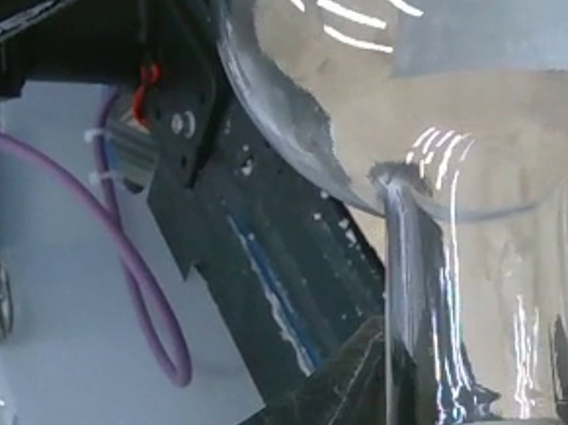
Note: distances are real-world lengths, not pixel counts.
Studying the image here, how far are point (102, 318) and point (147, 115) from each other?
17.5 centimetres

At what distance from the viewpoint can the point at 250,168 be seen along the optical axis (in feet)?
1.354

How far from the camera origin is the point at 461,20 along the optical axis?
0.126 meters

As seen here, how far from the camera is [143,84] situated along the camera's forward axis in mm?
497

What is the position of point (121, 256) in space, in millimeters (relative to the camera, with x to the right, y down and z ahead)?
(-93, 27, 553)

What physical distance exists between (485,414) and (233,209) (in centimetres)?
32.6

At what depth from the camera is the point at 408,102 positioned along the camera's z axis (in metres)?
0.130

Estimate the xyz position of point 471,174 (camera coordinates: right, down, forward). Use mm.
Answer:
(28, -6, 125)

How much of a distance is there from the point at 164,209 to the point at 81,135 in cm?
14.3

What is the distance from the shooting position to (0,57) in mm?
439

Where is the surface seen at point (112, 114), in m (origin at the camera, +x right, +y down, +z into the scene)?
(-0.099, -0.059, 0.558)

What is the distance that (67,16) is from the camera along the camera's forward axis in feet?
1.495

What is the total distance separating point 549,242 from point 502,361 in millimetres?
20

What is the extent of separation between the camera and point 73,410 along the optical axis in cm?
69.0

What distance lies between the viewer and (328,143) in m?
0.138

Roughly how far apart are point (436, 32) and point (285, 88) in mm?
26

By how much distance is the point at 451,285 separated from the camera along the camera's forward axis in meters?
0.119

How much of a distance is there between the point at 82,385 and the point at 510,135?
0.583 metres
